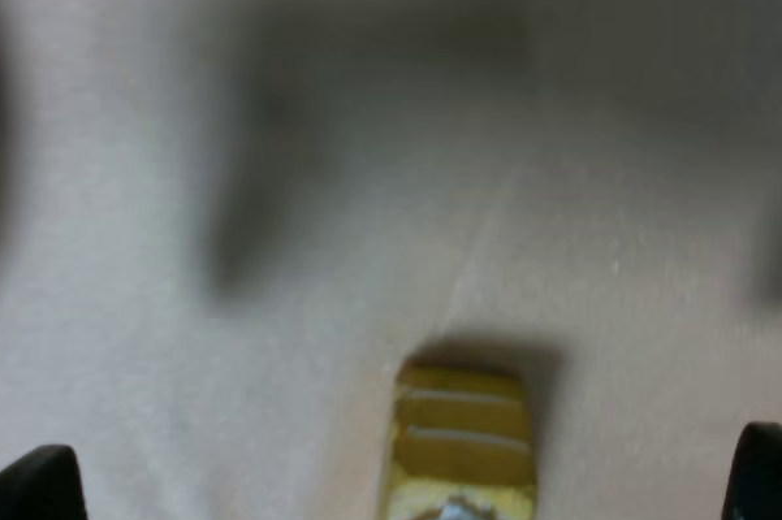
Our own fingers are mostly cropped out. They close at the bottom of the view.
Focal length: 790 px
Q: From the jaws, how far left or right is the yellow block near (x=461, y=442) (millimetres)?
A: 12 millimetres right
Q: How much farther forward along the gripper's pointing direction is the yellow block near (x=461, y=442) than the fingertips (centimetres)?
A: 1.7 centimetres
